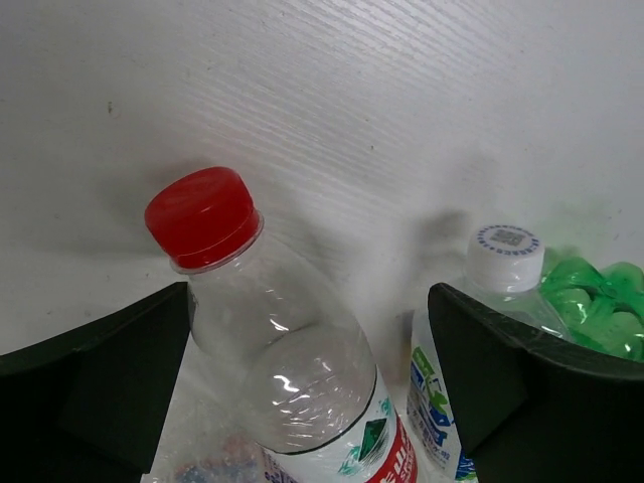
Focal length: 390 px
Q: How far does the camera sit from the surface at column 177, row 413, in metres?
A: The camera is 0.201 metres from the surface at column 177, row 413.
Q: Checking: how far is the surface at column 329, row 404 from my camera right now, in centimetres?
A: About 14.3 centimetres.
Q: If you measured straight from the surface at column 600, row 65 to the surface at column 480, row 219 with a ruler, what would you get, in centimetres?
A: About 8.4 centimetres.
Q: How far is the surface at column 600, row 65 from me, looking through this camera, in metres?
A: Approximately 0.173 metres.
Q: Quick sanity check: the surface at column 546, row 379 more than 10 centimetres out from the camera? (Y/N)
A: N.
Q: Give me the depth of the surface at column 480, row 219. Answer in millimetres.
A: Somewhere near 197 millimetres.
